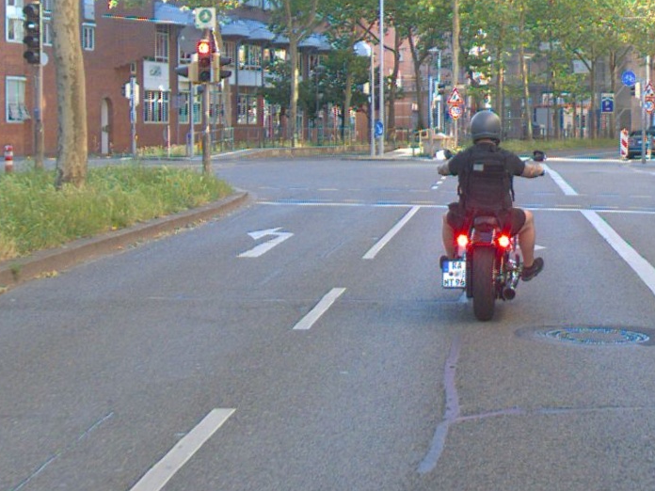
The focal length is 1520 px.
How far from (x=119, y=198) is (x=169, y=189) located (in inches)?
135

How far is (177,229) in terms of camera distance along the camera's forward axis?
2182 cm

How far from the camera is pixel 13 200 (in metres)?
19.5

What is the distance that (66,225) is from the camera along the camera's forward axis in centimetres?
1817

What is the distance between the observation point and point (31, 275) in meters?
15.3

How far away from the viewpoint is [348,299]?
1344cm

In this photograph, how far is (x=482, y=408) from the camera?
8.38m

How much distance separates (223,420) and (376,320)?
13.0 feet

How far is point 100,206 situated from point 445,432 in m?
13.0

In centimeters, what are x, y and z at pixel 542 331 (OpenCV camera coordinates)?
(161, 62, 1140)

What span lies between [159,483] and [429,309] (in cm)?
636

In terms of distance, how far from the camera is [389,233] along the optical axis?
824 inches

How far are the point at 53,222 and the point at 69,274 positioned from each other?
2489 millimetres

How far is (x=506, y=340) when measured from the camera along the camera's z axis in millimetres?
10855

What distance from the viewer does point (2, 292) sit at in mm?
14058

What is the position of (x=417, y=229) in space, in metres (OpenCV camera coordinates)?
(1.29, -0.22, 21.89)

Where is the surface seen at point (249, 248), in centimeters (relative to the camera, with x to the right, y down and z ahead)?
(-91, 3, 1841)
